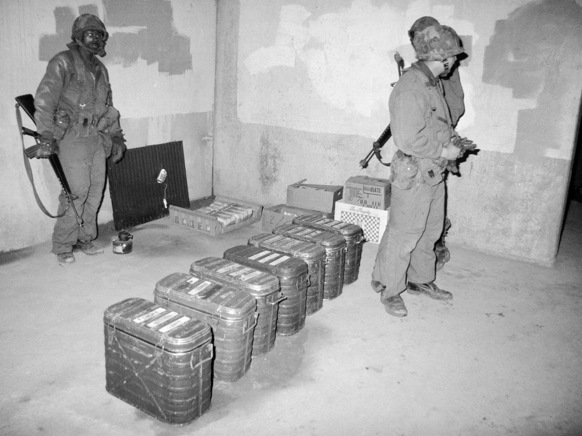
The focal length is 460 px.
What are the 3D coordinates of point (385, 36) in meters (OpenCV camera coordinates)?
(1.01, -1.95, 4.97)

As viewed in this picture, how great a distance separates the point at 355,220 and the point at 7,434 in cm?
362

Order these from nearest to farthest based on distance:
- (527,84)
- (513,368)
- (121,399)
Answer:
(121,399) < (513,368) < (527,84)

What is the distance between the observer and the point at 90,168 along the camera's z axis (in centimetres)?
423

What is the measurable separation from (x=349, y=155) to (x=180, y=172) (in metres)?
2.15

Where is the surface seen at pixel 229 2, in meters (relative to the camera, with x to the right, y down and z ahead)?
(-0.79, -2.76, 5.87)

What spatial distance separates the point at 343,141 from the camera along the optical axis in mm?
5479

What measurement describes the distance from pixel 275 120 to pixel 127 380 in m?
4.11

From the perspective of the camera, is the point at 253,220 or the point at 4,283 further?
the point at 253,220

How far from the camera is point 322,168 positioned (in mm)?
5669

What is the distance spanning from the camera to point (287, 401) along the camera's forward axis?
8.34 ft

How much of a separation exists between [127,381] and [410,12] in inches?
172

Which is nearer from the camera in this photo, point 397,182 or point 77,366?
point 77,366

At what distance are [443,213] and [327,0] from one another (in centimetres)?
296

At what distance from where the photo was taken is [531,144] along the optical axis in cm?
455

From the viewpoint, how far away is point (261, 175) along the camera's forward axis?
241 inches

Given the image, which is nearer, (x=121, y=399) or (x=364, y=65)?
(x=121, y=399)

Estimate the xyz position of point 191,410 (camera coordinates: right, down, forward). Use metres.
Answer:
(-0.50, 0.97, 2.29)

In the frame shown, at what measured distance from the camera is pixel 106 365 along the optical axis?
2452mm

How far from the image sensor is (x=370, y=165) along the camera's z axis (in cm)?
540

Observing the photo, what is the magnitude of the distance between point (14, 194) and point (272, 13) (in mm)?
3547

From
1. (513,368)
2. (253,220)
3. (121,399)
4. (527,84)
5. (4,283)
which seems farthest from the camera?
(253,220)

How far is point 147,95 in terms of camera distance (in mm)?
5234
